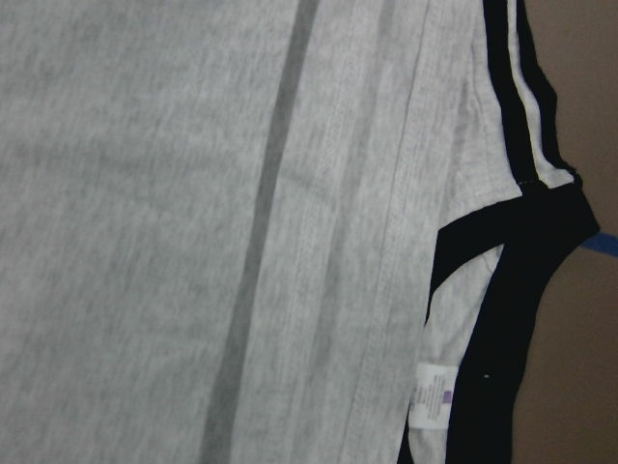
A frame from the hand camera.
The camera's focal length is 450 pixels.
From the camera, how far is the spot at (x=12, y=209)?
14.9 centimetres or so.
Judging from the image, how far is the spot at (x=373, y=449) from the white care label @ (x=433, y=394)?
My estimate is 3.3 centimetres.
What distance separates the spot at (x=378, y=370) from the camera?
About 17.7 centimetres.
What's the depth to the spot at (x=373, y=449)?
Its depth is about 17.4 centimetres.
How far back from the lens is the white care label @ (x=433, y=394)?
I'd say 18.4 centimetres.
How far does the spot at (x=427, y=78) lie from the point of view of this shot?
Roughly 19.6 centimetres from the viewpoint.
